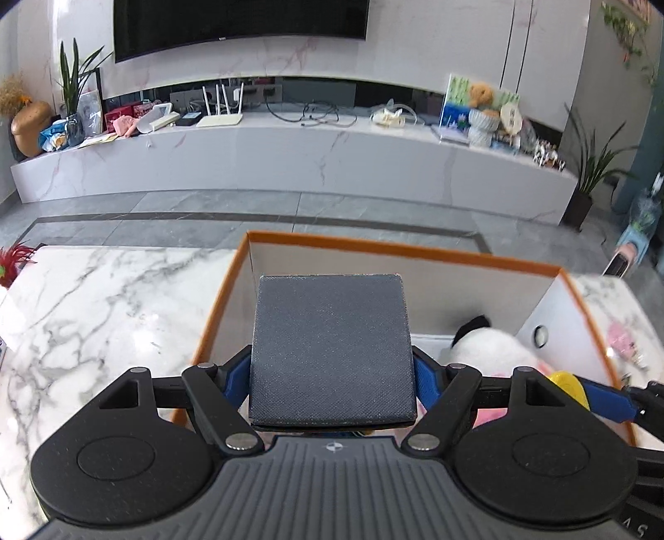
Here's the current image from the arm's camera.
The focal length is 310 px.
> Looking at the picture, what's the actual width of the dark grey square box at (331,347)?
Probably around 6.1 cm.
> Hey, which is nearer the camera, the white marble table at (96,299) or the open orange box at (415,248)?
The open orange box, it seems.
